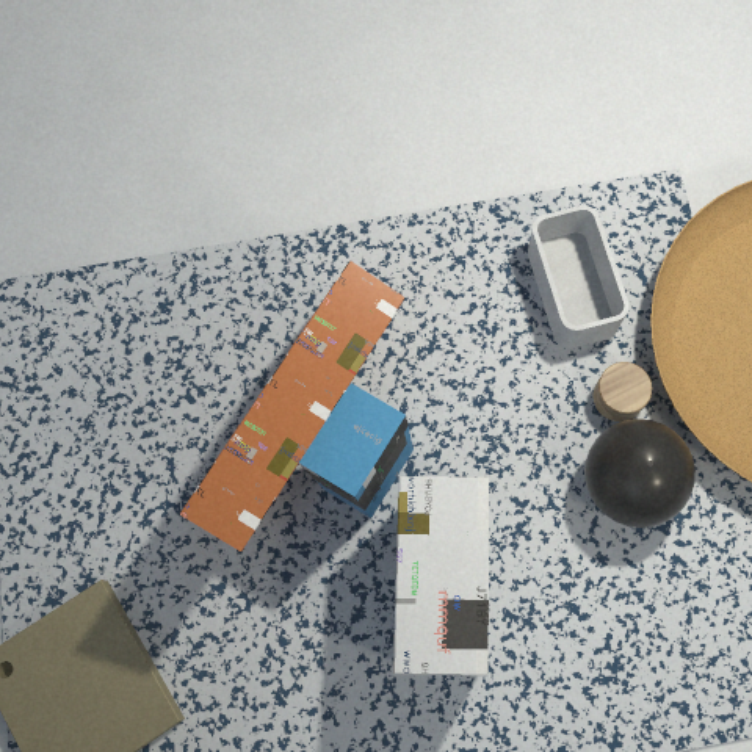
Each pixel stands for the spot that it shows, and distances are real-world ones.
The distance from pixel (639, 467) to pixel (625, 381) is 7 cm.
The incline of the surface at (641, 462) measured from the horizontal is 9 deg.
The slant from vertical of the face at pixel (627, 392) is 90 deg.
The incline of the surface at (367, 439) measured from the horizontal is 0 deg.
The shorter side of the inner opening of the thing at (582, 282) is 4 cm.
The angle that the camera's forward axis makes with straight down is 16 deg.
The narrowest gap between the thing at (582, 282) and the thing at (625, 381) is 2 cm.
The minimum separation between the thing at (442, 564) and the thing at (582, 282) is 12 cm.
